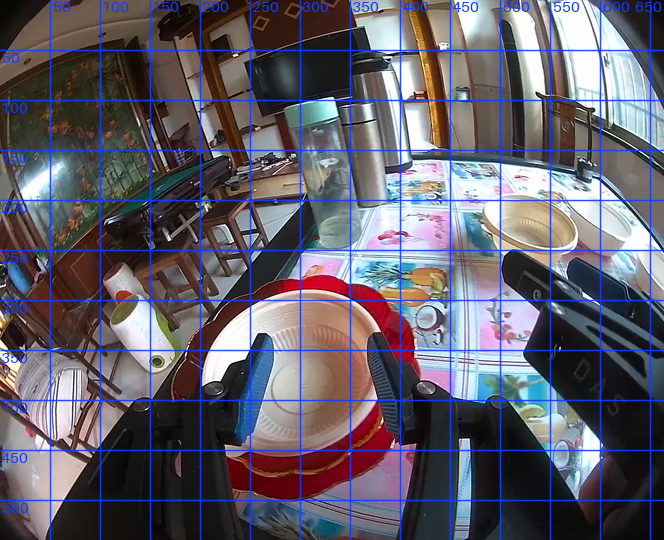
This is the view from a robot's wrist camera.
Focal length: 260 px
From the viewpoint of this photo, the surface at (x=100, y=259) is 195 centimeters away.
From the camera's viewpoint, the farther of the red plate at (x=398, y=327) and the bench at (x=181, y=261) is the bench.
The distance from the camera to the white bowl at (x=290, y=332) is 24 centimeters.
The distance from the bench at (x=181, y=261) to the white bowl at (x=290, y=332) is 127 centimeters.
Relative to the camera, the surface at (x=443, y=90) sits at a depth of 162 centimeters.
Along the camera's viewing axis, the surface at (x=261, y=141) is 265 centimeters out.
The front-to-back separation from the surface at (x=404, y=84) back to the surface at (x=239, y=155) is 96 centimeters.
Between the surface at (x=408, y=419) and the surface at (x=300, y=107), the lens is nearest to the surface at (x=408, y=419).
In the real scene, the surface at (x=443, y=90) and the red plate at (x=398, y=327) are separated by 240 centimeters, point to point.
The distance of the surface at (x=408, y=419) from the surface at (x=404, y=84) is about 256 centimeters.
